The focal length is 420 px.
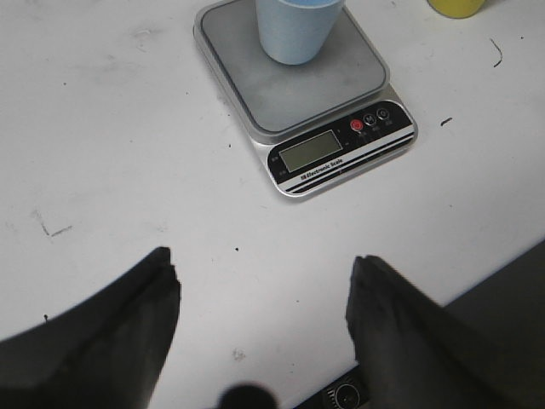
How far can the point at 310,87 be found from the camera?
36.9 centimetres

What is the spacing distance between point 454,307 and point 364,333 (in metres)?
0.279

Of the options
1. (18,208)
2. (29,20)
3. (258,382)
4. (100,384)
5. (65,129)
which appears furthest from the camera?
(29,20)

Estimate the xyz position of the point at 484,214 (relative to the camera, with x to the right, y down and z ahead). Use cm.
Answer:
(19.2, 2.6, 38.1)

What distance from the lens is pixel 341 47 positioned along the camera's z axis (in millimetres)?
387

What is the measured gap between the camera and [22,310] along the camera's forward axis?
12.53 inches

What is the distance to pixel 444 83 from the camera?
42.9cm

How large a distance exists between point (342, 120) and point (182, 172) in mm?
150

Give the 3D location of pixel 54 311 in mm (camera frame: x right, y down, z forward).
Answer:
(-167, 96, 321)

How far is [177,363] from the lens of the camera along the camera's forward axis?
31.5cm

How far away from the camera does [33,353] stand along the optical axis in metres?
0.067

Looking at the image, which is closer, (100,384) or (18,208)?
(100,384)

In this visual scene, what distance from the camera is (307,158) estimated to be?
36.1cm

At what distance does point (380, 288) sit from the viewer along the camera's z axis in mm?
100

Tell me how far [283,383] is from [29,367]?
284mm

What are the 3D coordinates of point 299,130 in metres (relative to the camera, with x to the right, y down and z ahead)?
(0.023, -0.048, 0.364)

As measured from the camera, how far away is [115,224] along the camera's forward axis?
1.141 ft

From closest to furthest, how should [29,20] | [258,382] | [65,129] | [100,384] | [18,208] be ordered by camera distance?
[100,384] < [258,382] < [18,208] < [65,129] < [29,20]

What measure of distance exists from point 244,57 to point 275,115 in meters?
0.062

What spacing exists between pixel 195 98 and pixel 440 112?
241 millimetres

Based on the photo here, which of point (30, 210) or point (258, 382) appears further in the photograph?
point (30, 210)

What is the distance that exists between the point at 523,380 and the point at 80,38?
0.446m

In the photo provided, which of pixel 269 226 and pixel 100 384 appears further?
pixel 269 226
